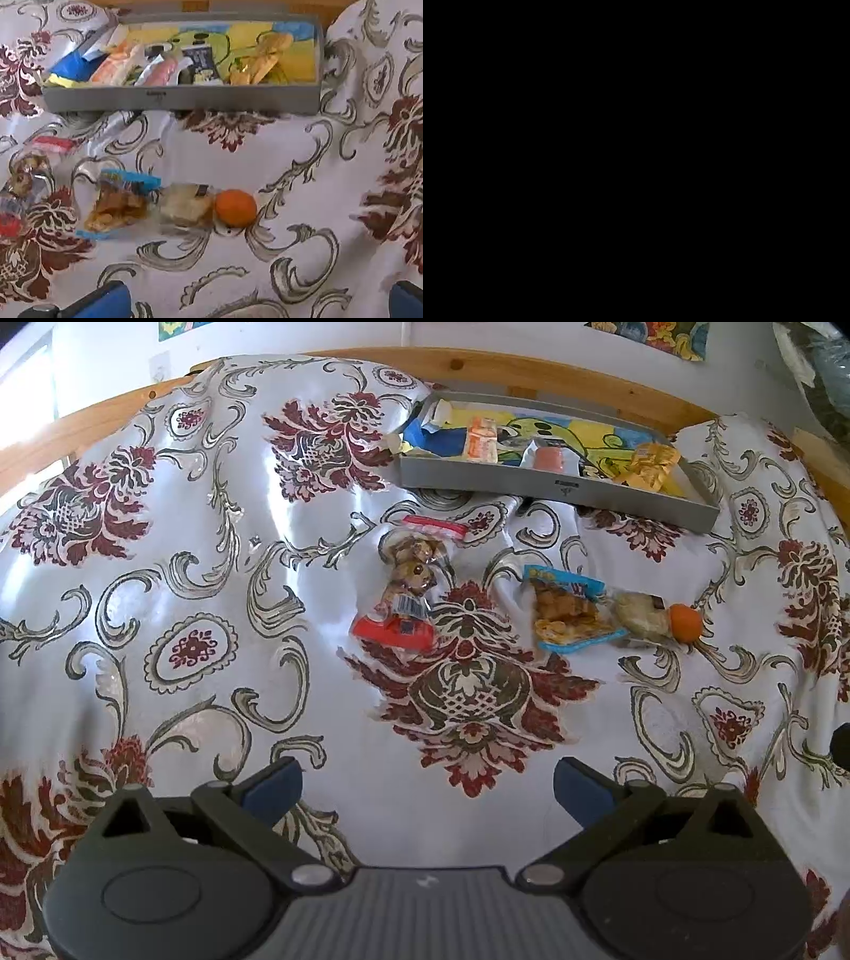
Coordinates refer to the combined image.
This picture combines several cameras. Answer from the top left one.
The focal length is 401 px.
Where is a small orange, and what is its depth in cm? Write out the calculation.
Pixel: (235, 209)
Opposite edges: (213, 209), (258, 209)
Size in pixels = 258 - 213 = 45 px
True size ~ 3.9 cm
Depth = focal length * true size / size in pixels = 401 * 3.9 / 45 = 34.8 cm
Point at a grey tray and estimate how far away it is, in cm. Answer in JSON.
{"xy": [180, 99], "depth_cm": 44.0}
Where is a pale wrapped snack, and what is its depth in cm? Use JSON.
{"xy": [186, 210], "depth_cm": 34.5}
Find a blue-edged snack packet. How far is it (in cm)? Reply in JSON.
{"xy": [119, 202], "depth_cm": 36.3}
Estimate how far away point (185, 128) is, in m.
0.44
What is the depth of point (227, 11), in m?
0.65
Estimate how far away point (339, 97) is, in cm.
43.8
